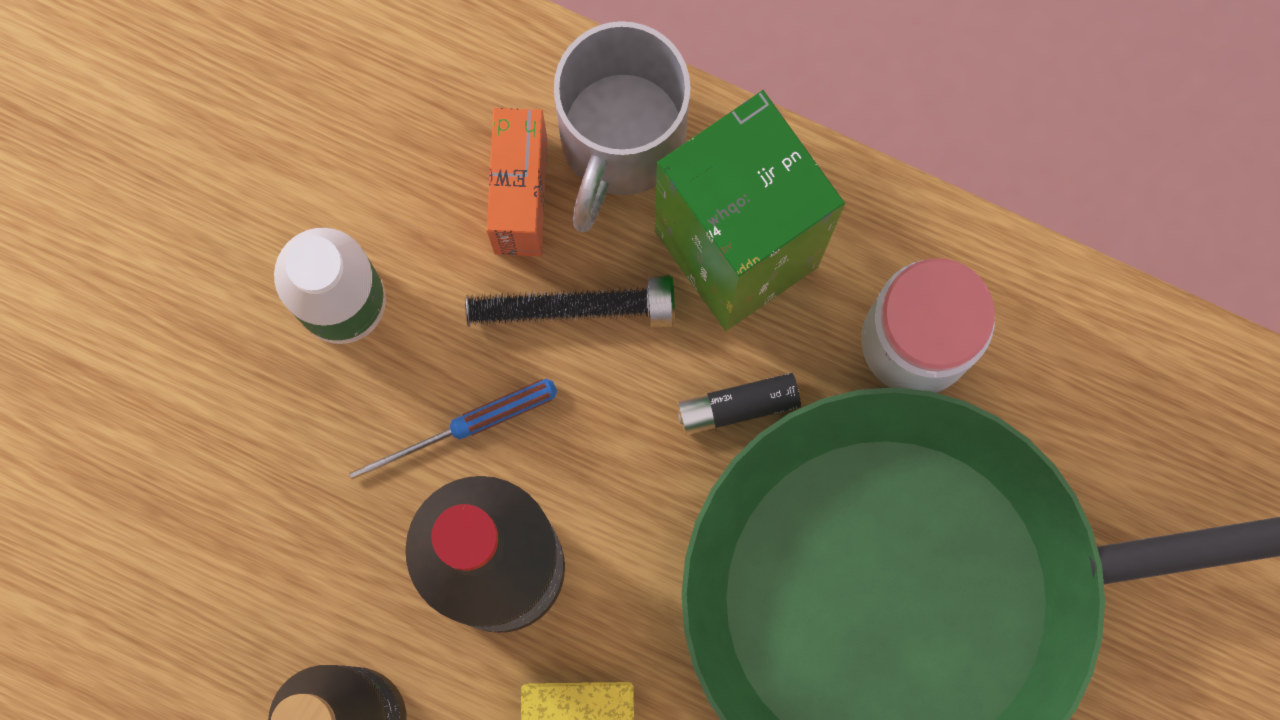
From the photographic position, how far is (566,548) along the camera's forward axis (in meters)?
1.444

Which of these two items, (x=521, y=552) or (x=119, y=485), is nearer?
(x=521, y=552)

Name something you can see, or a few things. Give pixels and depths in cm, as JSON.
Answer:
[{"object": "bottle", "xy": [330, 285], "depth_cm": 134.0}, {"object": "bolt", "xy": [578, 305], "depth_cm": 144.0}]

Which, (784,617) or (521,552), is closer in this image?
(521,552)

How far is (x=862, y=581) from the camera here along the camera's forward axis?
4.716 ft

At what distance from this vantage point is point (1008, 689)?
1.429 metres

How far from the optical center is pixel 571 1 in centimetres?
223.6

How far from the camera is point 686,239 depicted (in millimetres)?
1358

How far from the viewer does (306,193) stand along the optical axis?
1.472 m

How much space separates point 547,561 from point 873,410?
10.26 inches

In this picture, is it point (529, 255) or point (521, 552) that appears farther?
point (529, 255)

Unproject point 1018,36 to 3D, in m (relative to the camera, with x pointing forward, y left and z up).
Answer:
(2.232, -0.343, 0.293)

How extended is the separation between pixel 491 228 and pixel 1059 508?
36.2cm

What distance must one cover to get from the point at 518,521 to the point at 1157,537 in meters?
0.395

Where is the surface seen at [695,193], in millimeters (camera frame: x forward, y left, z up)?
(1270, -29, 86)

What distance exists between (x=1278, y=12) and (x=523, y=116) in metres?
1.070

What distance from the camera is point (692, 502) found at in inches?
56.99

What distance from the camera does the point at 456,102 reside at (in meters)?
1.479
